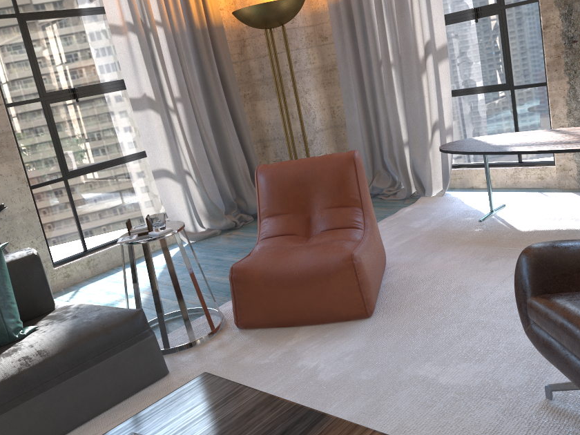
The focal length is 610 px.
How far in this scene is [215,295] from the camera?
3943 mm

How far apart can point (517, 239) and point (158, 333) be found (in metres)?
2.25

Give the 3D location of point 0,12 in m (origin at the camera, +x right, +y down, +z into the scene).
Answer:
(-2.10, -1.49, 4.46)

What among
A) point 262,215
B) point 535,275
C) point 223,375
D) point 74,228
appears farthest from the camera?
point 74,228

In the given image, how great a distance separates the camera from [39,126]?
4691 millimetres

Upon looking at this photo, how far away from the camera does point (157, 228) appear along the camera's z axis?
3.20 m

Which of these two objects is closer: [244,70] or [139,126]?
[139,126]

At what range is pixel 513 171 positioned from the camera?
16.4ft

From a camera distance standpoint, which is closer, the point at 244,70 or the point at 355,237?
the point at 355,237

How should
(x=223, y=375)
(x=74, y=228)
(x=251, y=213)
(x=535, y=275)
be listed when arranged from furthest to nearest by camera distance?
(x=251, y=213)
(x=74, y=228)
(x=223, y=375)
(x=535, y=275)

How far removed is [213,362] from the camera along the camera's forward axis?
3.01 m

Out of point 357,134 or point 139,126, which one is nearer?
point 139,126

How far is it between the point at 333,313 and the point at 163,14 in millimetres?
3237

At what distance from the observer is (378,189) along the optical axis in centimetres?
562

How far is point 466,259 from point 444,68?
1938mm

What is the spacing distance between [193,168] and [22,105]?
141cm

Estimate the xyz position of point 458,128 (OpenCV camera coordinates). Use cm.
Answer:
(146, -78, 528)

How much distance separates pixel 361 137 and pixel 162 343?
119 inches

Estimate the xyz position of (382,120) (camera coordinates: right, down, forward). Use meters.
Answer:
(0.82, -0.86, 5.38)

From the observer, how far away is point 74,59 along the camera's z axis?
16.0 ft

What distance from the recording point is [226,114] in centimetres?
559

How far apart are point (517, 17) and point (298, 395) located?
353cm

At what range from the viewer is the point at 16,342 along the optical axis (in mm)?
2700
